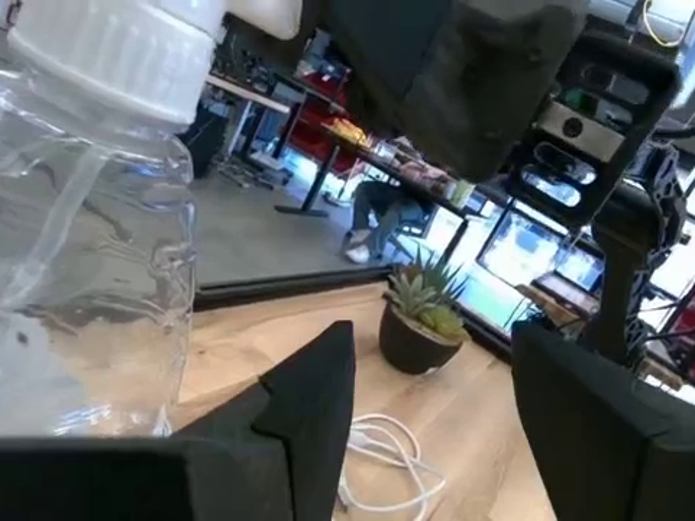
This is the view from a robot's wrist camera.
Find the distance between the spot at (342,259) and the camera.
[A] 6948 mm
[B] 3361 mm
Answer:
B
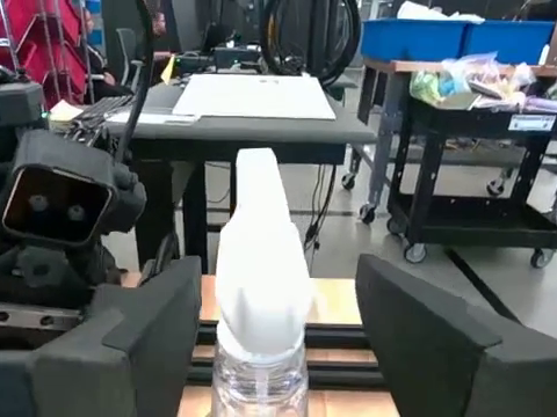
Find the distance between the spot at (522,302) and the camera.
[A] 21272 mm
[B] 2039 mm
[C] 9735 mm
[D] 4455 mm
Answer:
B
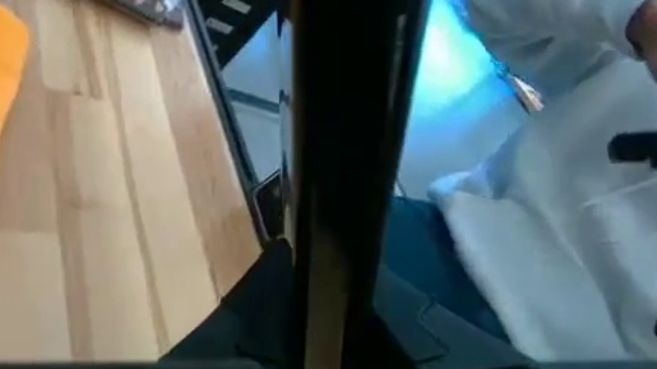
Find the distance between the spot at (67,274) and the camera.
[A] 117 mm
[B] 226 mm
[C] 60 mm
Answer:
B
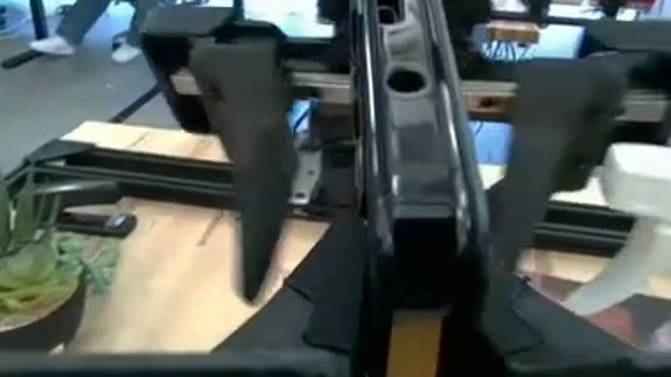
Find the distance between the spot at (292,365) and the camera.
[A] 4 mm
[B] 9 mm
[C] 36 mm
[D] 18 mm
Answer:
C
